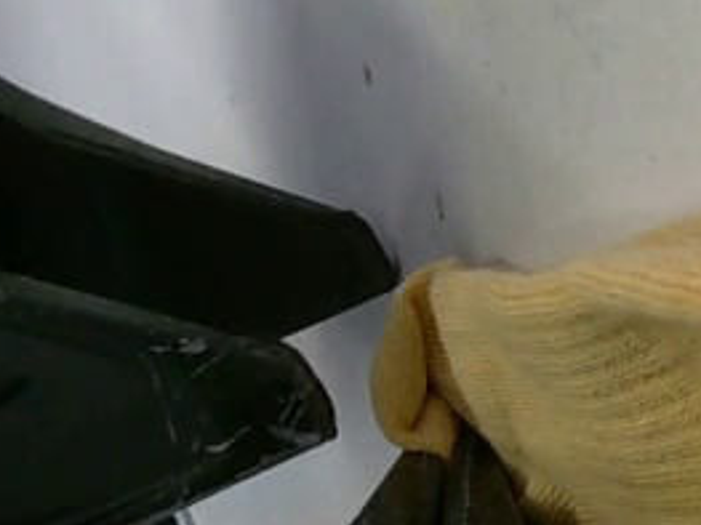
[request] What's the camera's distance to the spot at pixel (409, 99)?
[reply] Approximately 15 cm.
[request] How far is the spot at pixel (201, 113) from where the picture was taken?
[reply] The depth is 26 cm.
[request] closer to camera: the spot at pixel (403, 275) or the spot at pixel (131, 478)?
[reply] The spot at pixel (131, 478) is in front.
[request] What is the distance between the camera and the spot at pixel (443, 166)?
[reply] Depth: 15 cm.
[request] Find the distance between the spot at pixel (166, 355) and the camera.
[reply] About 13 cm from the camera.
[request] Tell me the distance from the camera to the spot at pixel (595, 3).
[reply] It's 10 cm away.
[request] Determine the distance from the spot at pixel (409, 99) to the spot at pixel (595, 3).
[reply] roughly 5 cm
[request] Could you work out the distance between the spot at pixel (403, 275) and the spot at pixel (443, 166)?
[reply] 3 cm or so.
